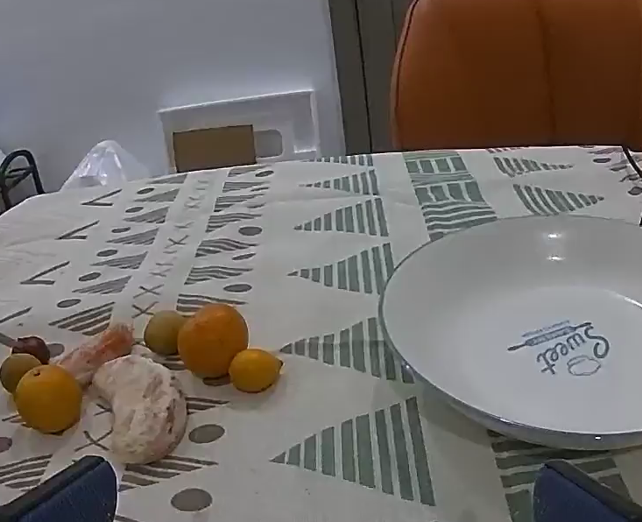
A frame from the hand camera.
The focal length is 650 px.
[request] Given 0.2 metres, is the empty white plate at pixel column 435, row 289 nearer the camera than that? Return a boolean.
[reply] False
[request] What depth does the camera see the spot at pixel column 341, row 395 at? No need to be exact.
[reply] 0.34 metres.
